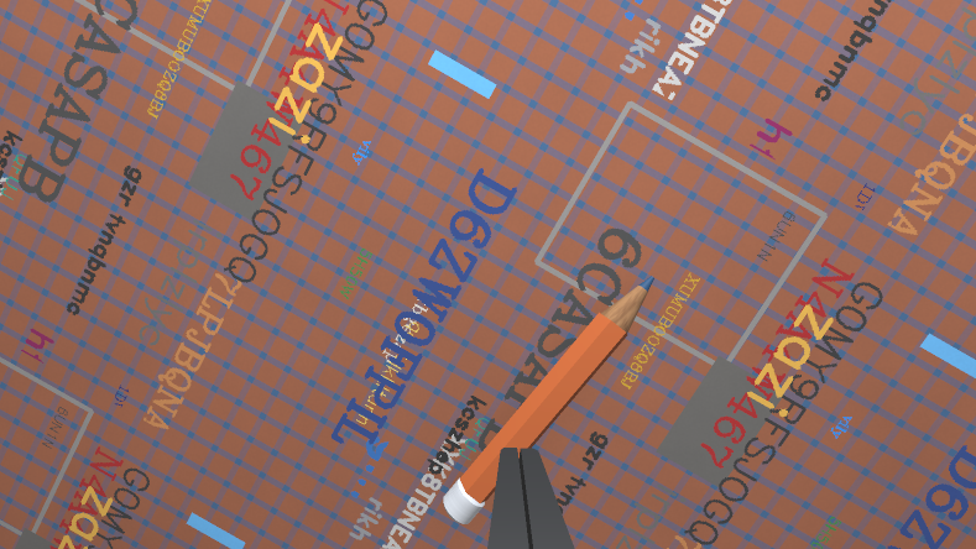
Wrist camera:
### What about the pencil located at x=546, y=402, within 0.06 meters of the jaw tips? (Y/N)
Y

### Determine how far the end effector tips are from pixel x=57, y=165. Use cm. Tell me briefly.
Measured from the fingertips, pixel x=57, y=165 is 16.2 centimeters away.

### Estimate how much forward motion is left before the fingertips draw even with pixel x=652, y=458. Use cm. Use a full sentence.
For the fingertips to be even with pixel x=652, y=458, the arm must advance 2.4 centimeters.

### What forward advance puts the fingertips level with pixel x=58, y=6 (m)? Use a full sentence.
Projected onto the approach axis, the distance from the fingertips to pixel x=58, y=6 comes to 0.084 meters.

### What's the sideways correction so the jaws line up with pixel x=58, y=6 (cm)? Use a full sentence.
Taken left-right from the claw, pixel x=58, y=6 is located 13.5 centimeters left.

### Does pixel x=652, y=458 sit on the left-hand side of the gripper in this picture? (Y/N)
N

